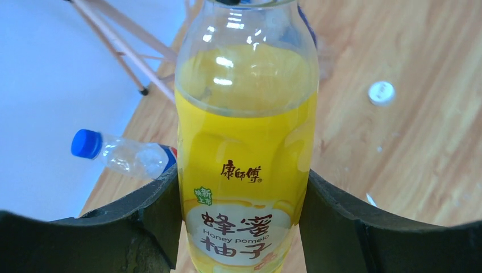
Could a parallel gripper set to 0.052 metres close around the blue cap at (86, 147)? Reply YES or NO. YES.
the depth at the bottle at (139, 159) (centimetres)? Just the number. 29.1
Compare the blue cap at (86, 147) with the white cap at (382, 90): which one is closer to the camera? blue cap
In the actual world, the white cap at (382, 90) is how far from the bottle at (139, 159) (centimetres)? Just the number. 31.6
